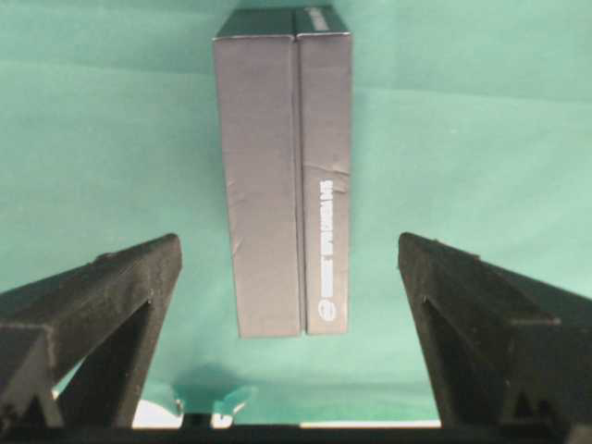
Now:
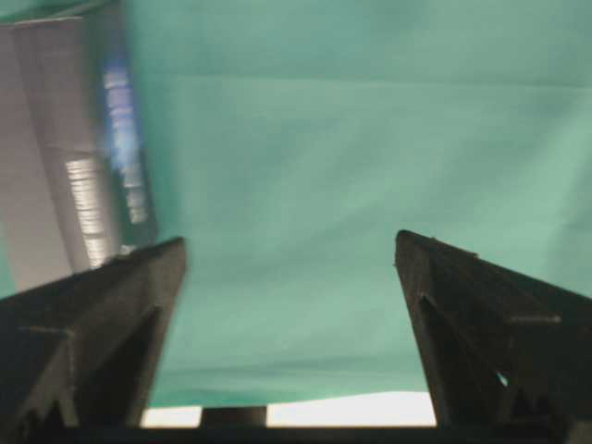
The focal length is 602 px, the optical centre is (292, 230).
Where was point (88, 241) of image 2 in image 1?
[324, 263]
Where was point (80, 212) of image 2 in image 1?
[323, 233]
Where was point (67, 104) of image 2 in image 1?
[334, 122]
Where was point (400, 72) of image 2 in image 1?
out of view
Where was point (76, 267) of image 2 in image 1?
[305, 289]
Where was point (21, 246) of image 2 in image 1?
[252, 266]
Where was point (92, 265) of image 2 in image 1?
[323, 288]
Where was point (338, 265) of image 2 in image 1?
hidden
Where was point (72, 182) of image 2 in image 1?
[322, 202]
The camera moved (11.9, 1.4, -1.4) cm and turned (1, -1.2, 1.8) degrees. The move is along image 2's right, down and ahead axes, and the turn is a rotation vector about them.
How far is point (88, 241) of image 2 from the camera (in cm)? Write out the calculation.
Same point in image 1: (324, 263)
Lens distortion: small
Corrected for the turn = (324, 263) rotated by (-1, 1.2, -1.8) degrees = (338, 272)
Disparity in x = 338 - 88 = 250 px
Pixels from centre = 338 - 292 = 46 px
Depth = (focal length · move right - pixels from centre · move ahead) / disparity = (602 · 11.9 - 46 · (-1.4)) / 250 = (7163.8 - (-64.4)) / 250 = 7228.2 / 250 = 28.9 cm
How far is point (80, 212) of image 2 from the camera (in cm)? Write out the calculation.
Same point in image 1: (323, 233)
Lens distortion: small
Corrected for the turn = (323, 233) rotated by (-1, 1.2, -1.8) degrees = (336, 242)
Disparity in x = 336 - 80 = 256 px
Pixels from centre = 336 - 292 = 44 px
Depth = (focal length · move right - pixels from centre · move ahead) / disparity = (602 · 11.9 - 44 · (-1.4)) / 256 = (7163.8 - (-61.6)) / 256 = 7225.4 / 256 = 28.2 cm
